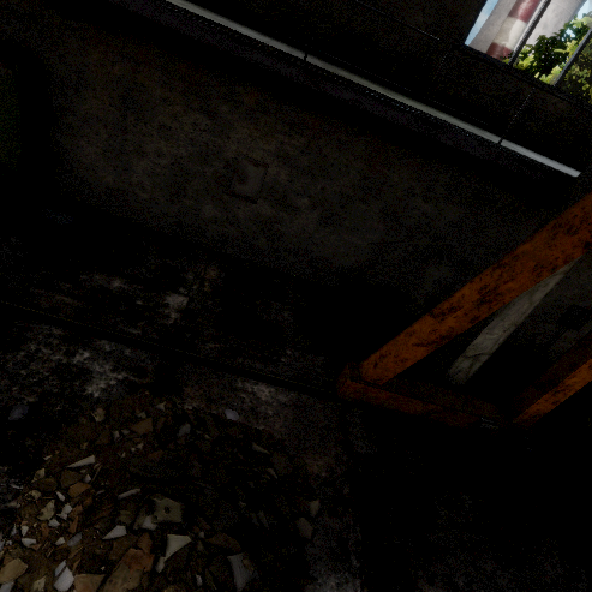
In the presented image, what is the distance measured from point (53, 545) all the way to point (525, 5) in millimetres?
91218

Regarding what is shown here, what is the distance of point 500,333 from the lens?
5.86m

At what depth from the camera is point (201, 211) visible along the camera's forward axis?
26.0 feet

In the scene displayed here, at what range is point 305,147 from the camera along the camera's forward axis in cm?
721

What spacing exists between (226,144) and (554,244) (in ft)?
18.3

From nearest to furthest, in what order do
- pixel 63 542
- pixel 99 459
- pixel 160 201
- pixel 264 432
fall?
pixel 63 542 < pixel 99 459 < pixel 264 432 < pixel 160 201

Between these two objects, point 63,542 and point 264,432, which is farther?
point 264,432

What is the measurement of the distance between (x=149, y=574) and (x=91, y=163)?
7067 millimetres

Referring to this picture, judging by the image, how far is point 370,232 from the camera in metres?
8.19

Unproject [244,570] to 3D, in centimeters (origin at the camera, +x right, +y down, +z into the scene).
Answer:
(-46, 240, 330)

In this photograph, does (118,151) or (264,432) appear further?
(118,151)

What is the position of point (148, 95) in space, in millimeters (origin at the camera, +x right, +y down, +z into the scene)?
(-2608, -3519, 6697)

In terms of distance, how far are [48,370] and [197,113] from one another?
16.1ft

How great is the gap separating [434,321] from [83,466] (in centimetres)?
432

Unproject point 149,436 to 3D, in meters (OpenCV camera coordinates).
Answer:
(-1.73, 1.65, 4.43)

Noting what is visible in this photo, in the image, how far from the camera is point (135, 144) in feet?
23.5

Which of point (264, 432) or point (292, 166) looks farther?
point (292, 166)

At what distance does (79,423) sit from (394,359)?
157 inches

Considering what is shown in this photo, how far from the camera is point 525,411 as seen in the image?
596cm

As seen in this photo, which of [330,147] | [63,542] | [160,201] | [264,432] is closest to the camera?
[63,542]

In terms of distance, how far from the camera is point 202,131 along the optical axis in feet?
23.1

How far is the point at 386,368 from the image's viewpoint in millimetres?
5437

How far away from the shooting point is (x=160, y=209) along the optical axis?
788 centimetres
